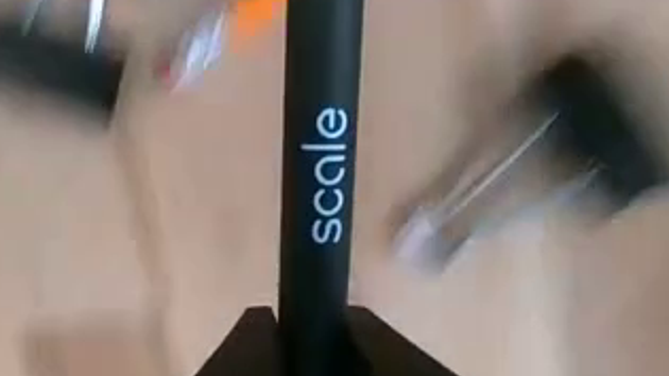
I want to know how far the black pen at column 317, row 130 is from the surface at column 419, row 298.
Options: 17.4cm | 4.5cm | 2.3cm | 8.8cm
8.8cm
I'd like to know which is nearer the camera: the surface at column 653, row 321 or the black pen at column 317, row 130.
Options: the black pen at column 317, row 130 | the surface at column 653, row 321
the black pen at column 317, row 130
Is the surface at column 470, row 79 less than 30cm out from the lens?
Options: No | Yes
Yes
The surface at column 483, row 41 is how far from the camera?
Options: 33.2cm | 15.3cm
15.3cm
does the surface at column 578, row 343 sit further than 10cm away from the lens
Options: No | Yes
Yes
